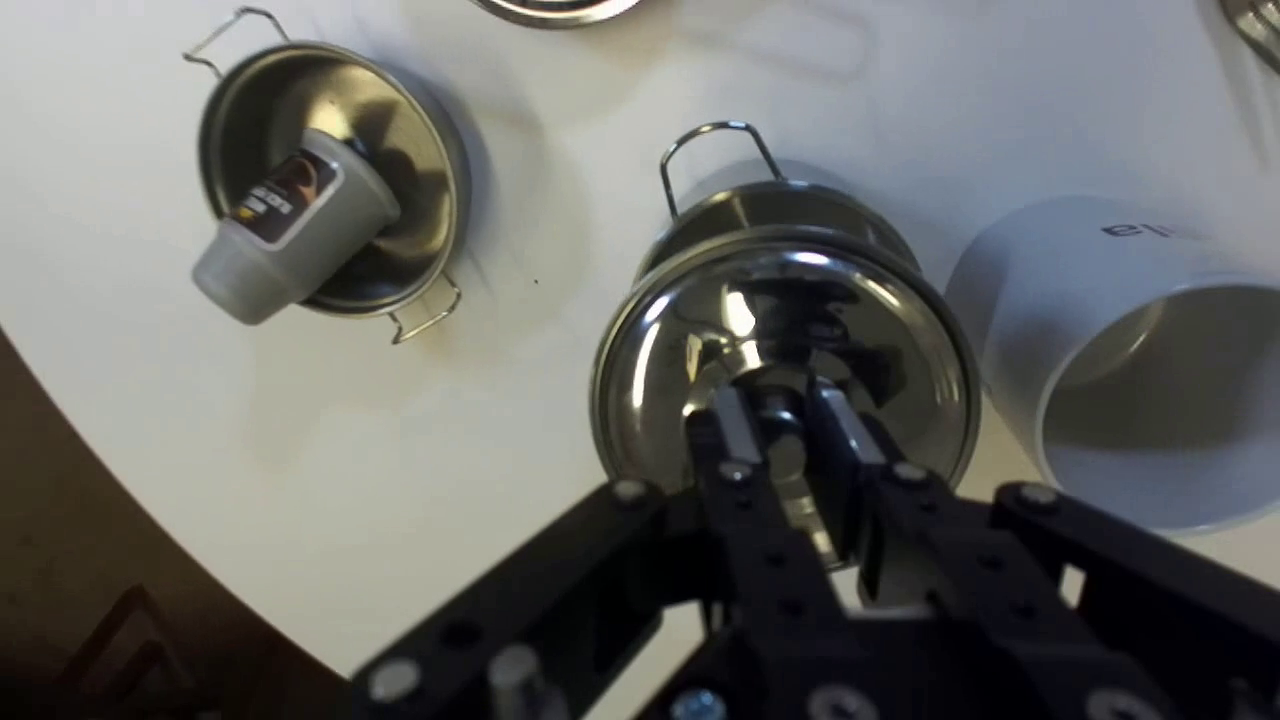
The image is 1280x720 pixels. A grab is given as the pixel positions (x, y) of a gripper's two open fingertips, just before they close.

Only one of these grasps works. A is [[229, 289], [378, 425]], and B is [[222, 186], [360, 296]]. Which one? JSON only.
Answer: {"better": "B", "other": "slips"}

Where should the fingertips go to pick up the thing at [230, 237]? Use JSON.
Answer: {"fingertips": [[240, 162], [367, 282]]}

